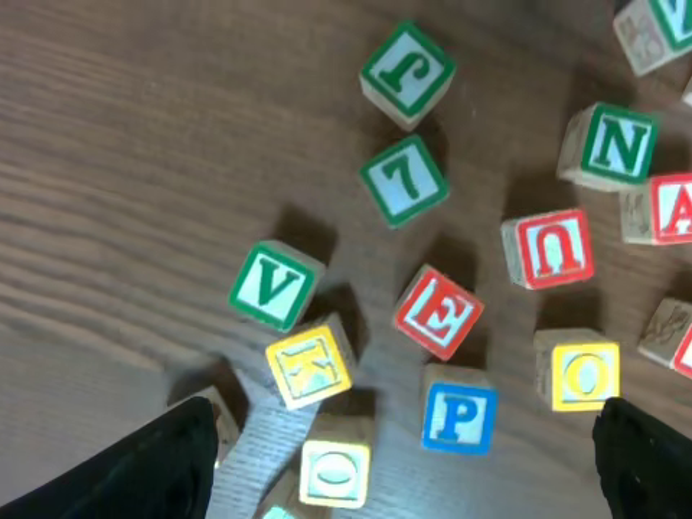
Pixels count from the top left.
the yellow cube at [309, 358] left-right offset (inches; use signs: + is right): -1.5
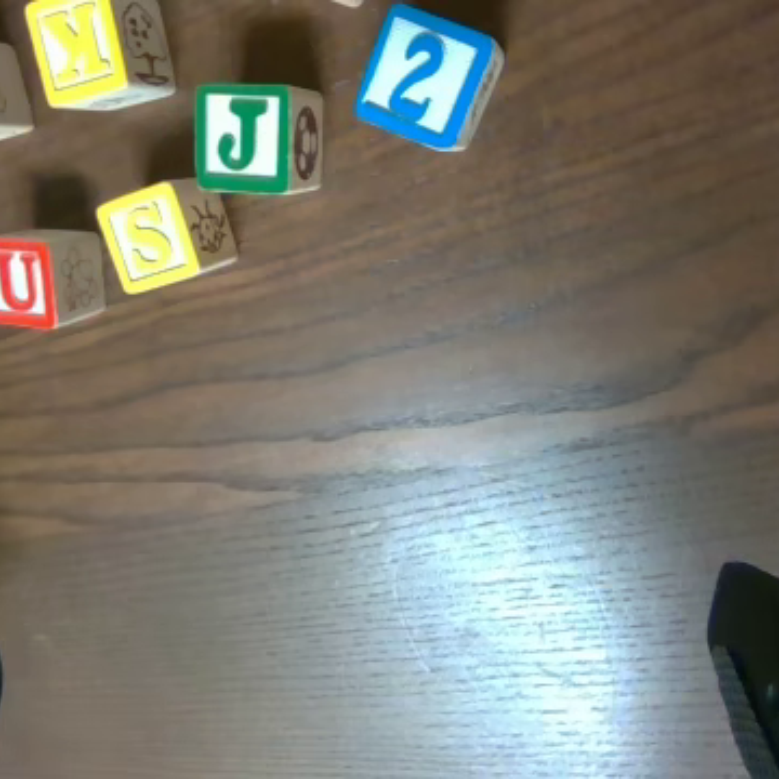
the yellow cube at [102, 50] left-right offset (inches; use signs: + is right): -2.7
